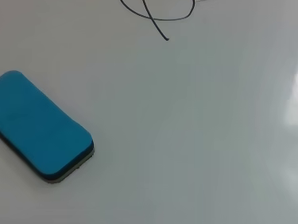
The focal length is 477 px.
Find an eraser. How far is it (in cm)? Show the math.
Position in the image: (33, 124)
Edges: (10, 148), (54, 102)
Size in pixels = √((54 − 10)² + (148 − 102)²) = 64 px
Actual size ≈ 5.1 cm
Distance from the camera = focal length × actual size ÷ size in pixels = 477 × 5.1 ÷ 64 = 38.0 cm
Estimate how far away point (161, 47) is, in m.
0.47
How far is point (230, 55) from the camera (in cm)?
47.0
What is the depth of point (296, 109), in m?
0.44
